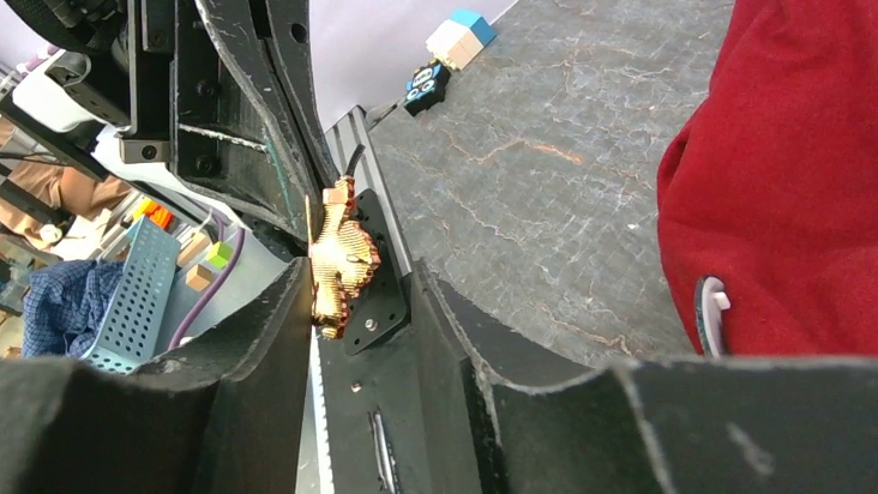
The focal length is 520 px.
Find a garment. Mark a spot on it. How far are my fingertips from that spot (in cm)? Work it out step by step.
Where the fingertips would meet: at (361, 266), depth ~ 15.0 cm
Garment: at (74, 284), depth ~ 71.4 cm
Forward = object depth - fingertip depth = 71.4 - 15.0 = 56.4 cm
Right of the fingertips ~ -40.3 cm
Down from the fingertips ~ 8.9 cm
Distance = sqrt(forward**2 + right**2 + down**2) = sqrt(56.4**2 + (-40.3)**2 + 8.9**2) = 69.9 cm
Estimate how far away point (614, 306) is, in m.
0.32
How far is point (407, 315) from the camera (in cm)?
42.9
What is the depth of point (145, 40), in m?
0.19
